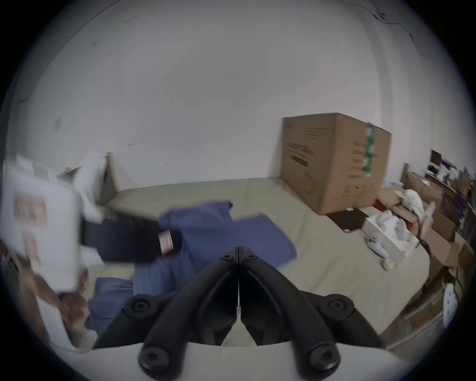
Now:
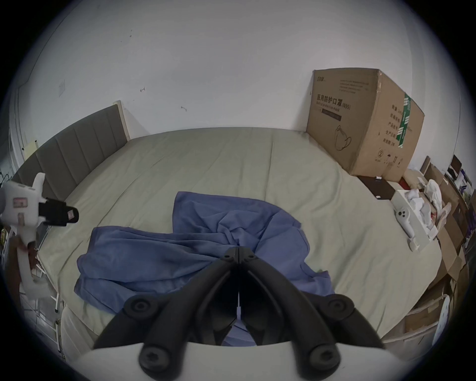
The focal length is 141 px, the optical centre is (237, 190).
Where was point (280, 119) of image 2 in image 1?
[255, 169]
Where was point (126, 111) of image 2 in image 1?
[116, 162]
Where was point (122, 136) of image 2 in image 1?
[112, 187]
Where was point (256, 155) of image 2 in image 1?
[232, 211]
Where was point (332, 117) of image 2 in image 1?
[300, 163]
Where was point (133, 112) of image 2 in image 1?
[123, 164]
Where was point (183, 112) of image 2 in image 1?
[168, 167]
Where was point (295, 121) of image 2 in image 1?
[270, 168]
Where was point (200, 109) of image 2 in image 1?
[183, 165]
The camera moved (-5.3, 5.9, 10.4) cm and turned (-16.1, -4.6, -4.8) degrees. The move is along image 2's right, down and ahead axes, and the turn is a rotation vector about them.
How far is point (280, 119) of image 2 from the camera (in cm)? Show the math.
In image 1: (255, 169)
Lens distortion: too large to triangulate
Estimated depth ≈ 92.2 cm
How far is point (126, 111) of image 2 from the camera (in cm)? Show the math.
In image 1: (116, 162)
Lens distortion: too large to triangulate
Estimated depth ≈ 81.1 cm
